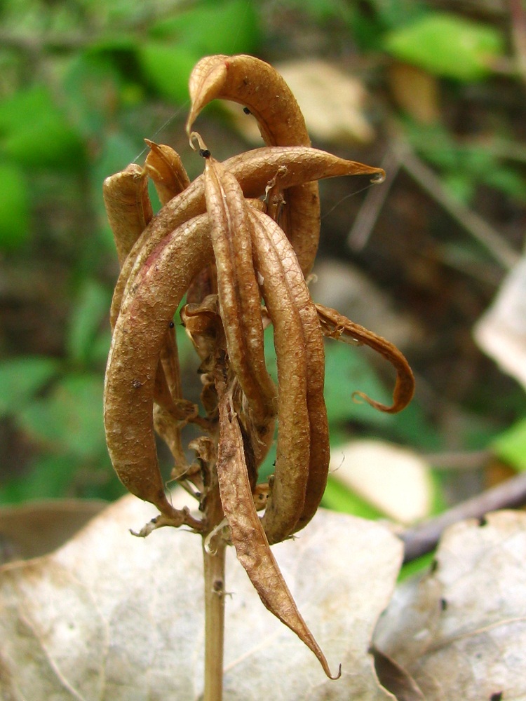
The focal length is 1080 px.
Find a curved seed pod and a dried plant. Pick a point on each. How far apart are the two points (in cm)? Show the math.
Curved seed pod: at (290, 385), depth ~ 10.1 cm
Dried plant: at (226, 336), depth ~ 10.2 cm
Difference across the image ~ 0.8 cm
Depth difference = 10.2 - 10.1 = 0.1 cm
Distance = sqrt(difference across the image**2 + depth difference**2) = sqrt(0.8**2 + 0.1**2) = 0.8 cm
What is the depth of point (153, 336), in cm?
10.5
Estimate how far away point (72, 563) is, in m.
0.147
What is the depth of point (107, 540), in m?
0.149
